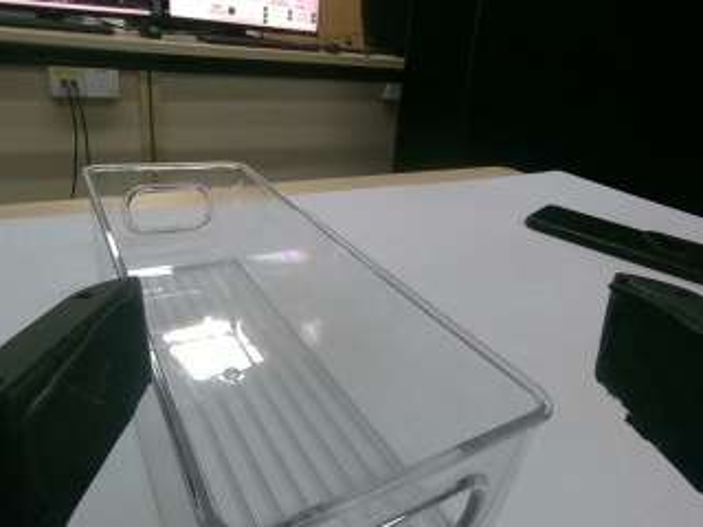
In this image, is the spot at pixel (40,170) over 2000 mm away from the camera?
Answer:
no
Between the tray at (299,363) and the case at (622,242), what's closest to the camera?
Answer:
the tray
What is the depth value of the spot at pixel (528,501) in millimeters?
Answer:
196 mm
